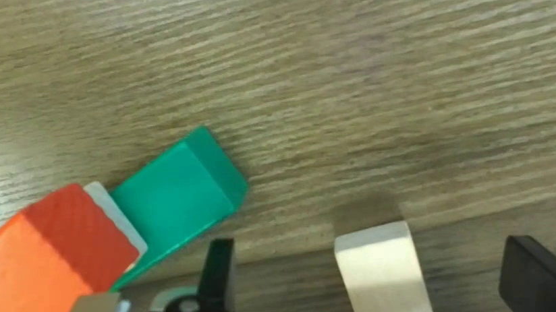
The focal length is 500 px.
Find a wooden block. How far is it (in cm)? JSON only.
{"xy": [375, 251], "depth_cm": 18.0}
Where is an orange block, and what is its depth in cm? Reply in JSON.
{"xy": [54, 258], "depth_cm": 12.4}
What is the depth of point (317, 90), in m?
0.179
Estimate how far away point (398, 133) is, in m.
0.182
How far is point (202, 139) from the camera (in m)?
0.175
